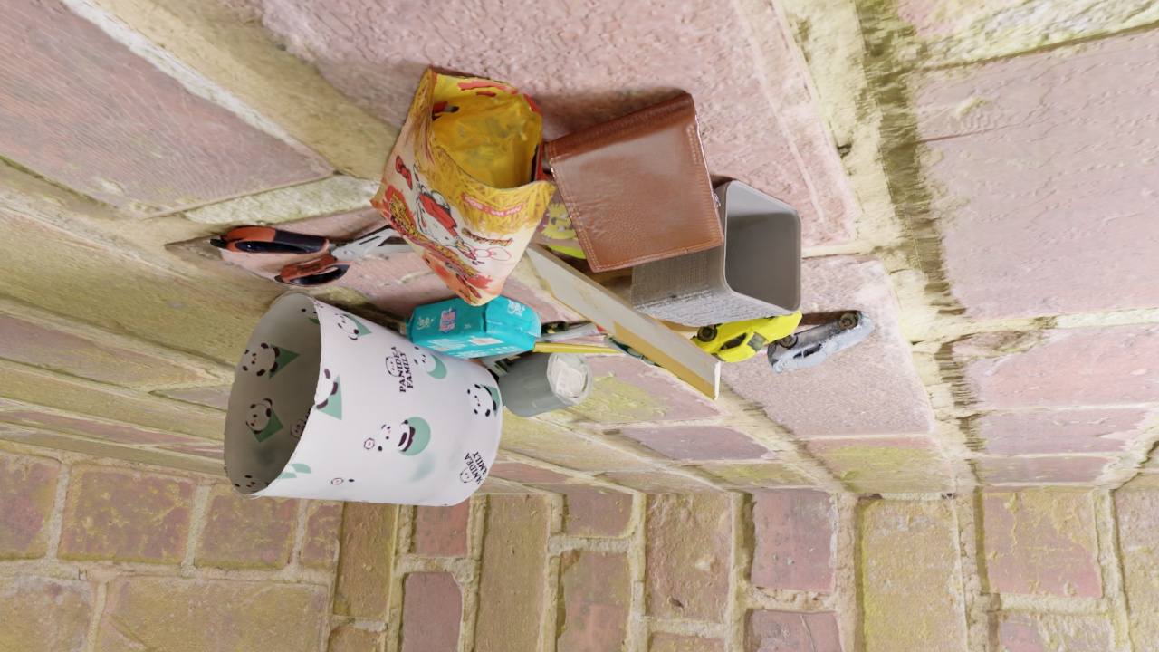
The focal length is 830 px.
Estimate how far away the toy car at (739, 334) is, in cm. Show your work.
Opposite edges: (691, 339), (800, 320)
Actual size ≈ 10.0 cm
Apparent size = sqrt((800 - 691)^2 + (339 - 320)^2) = 111 px
Depth = focal length * actual size / apparent size = 830 * 10.0 / 111 = 74.8 cm
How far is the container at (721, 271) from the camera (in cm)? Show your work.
Opposite edges: (632, 270), (800, 270)
Actual size ≈ 13.7 cm
Apparent size = 800 - 632 = 168 px
Depth = focal length * actual size / apparent size = 830 * 13.7 / 168 = 67.7 cm
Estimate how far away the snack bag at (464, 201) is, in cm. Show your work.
Opposite edges: (516, 89), (438, 276)
Actual size ≈ 14.4 cm
Apparent size = sqrt((516 - 438)^2 + (276 - 89)^2) = 203 px
Depth = focal length * actual size / apparent size = 830 * 14.4 / 203 = 58.9 cm
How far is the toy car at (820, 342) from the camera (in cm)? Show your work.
Opposite edges: (769, 363), (872, 321)
Actual size ≈ 12.4 cm
Apparent size = sqrt((872 - 769)^2 + (363 - 321)^2) = 111 px
Depth = focal length * actual size / apparent size = 830 * 12.4 / 111 = 92.7 cm
